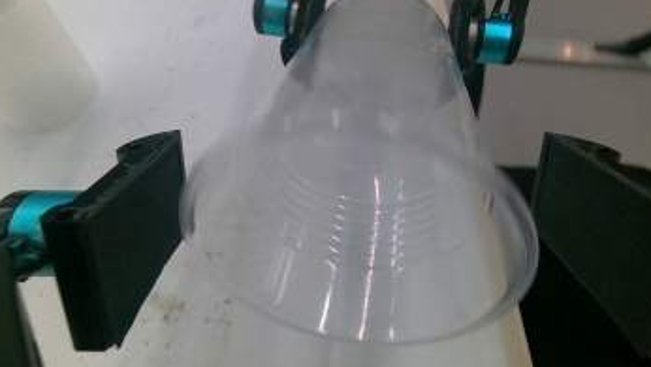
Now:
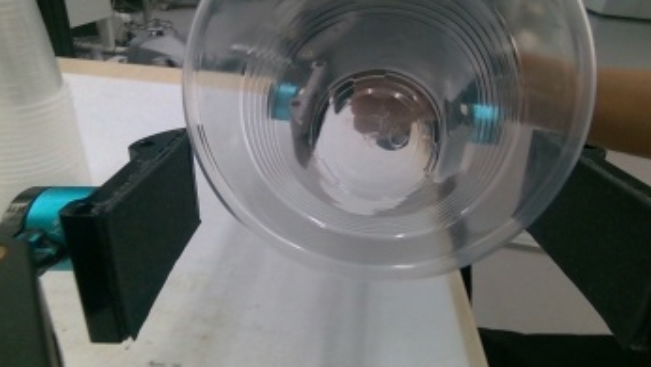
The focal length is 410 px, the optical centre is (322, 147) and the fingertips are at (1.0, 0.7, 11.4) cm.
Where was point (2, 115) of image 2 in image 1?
out of view
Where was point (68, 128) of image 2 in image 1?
[51, 31]
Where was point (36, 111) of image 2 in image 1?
[9, 22]
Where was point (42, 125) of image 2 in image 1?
[21, 35]
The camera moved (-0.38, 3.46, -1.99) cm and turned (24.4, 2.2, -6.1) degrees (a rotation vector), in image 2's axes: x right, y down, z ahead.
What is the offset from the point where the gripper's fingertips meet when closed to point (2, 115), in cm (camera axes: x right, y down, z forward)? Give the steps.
Same point in image 1: out of view, so can't triangulate
Depth by eye ~ 25.9 cm
Right of the camera ~ -20.4 cm
Down from the camera ~ -2.0 cm
Offset = (right, down, depth) - fingertips = (-20.4, -2.0, 25.9) - (1.0, 0.7, 11.4) = (-21.4, -2.7, 14.5) cm
Would the fingertips close on that exact spot? no
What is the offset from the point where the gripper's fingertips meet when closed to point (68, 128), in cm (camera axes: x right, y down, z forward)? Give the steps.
Same point in image 1: (51, 31)
Lens distortion: small
Corrected for the turn = (51, 31) rotated by (-24.4, -2.2, 6.1) degrees = (44, 180)
Parallax in y = 180 - 128 = 52 px
Pixels from centre = 180 - 147 = 33 px
Depth = (focal length * move down - pixels from centre * move ahead) / parallax = (410 * 3.46 - 33 * (-1.99)) / 52 = (1418.6 - (-65.67)) / 52 = 1484.27 / 52 = 28.5 cm
Right of the camera = (x - centre x) * depth / focal length = (68 - 322) * 28.5 / 410 = -17.7 cm
Down from the camera = (y - centre y) * depth / focal length = (128 - 147) * 28.5 / 410 = -1.3 cm
Offset = (right, down, depth) - fingertips = (-17.7, -1.3, 28.5) - (1.0, 0.7, 11.4) = (-18.7, -2.0, 17.1) cm
Would the fingertips close on that exact spot? no
